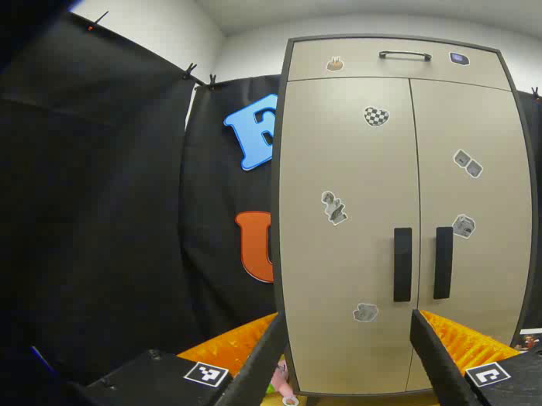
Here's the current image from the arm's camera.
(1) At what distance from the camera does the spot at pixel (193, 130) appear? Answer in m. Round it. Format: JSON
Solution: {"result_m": 1.00}
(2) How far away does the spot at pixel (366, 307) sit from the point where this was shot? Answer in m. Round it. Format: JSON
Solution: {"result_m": 0.38}
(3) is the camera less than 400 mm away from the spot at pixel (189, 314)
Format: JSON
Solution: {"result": false}
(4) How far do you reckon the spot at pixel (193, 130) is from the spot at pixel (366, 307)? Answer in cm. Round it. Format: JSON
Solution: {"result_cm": 98}
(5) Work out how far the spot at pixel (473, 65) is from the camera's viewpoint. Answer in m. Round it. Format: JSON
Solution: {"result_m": 0.33}
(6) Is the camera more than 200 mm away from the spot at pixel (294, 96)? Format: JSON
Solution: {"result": true}
